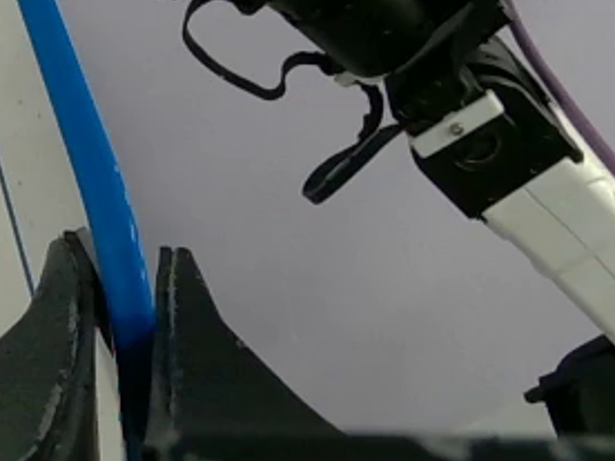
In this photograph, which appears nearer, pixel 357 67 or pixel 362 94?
pixel 357 67

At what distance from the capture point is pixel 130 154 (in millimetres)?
903

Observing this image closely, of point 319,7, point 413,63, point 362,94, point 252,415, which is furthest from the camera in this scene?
point 362,94

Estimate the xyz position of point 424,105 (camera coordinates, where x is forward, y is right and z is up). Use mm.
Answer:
(383, 49, 54)

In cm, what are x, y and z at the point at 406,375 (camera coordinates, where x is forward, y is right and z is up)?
(91.7, 9.6, -14.4)

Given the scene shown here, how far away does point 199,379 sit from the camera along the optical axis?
0.290 ft

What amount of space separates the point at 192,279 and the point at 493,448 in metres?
0.090

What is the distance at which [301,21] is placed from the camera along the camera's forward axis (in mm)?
371

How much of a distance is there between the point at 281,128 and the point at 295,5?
513 millimetres

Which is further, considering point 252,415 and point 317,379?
point 317,379

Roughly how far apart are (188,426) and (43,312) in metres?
0.039

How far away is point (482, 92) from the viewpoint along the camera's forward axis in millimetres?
388

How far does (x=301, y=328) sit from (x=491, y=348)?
185 millimetres

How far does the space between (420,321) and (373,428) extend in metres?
0.127

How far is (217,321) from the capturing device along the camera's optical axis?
0.107m

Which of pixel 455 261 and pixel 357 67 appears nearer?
pixel 357 67

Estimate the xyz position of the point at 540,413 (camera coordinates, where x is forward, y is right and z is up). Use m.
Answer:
(0.907, 0.222, -0.176)

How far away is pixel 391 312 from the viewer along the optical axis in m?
0.903

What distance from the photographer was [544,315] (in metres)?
0.880

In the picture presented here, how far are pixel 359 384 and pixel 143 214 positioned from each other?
0.283 meters

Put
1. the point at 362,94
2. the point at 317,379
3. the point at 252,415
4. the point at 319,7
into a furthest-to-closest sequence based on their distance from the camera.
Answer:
the point at 317,379, the point at 362,94, the point at 319,7, the point at 252,415

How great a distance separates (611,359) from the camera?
1.783 ft

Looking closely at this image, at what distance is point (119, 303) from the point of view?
0.357 feet
